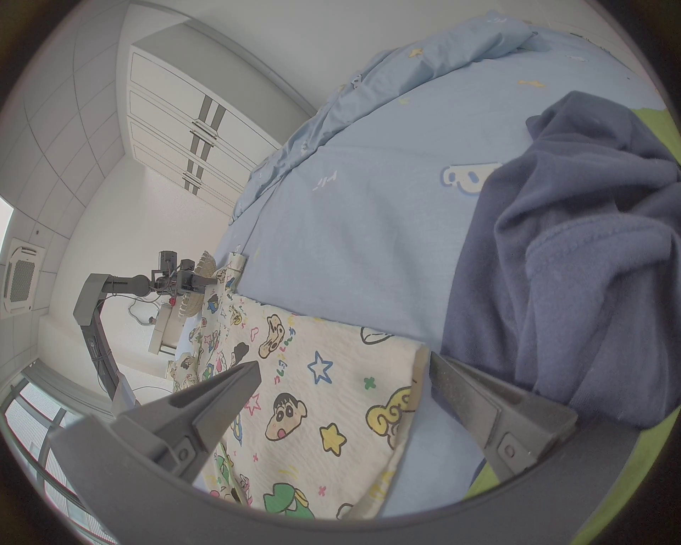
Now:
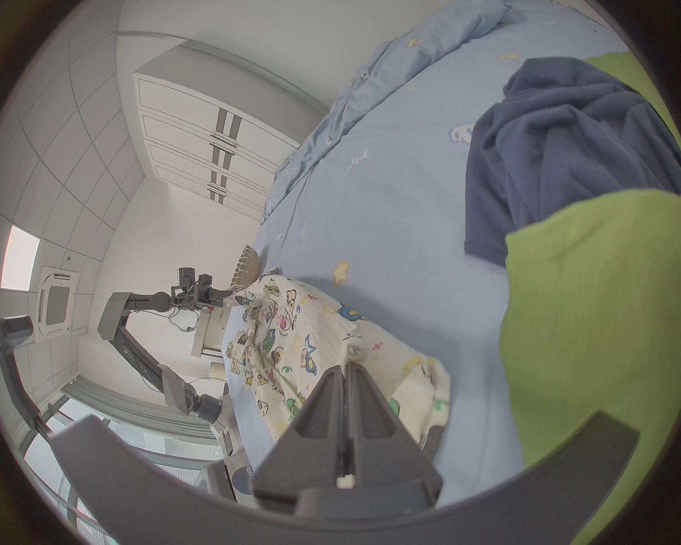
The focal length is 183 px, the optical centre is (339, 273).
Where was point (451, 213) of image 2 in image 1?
[421, 311]
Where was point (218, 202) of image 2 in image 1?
[192, 193]
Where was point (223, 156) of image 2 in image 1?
[202, 146]
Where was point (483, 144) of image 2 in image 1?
[501, 222]
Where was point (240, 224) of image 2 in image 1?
[212, 218]
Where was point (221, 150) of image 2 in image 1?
[201, 140]
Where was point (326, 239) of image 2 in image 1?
[271, 278]
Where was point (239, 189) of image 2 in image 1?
[215, 182]
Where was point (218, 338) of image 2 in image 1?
[177, 336]
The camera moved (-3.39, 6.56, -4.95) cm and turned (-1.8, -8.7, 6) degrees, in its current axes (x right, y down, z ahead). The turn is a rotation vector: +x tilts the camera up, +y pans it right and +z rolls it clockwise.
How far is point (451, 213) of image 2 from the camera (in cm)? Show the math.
Match in image 1: (421, 311)
Lens distortion: too large to triangulate
Estimated depth ≈ 14.1 cm
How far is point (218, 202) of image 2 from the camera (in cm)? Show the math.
Match in image 1: (192, 193)
Lens distortion: too large to triangulate
Estimated depth ≈ 207.7 cm
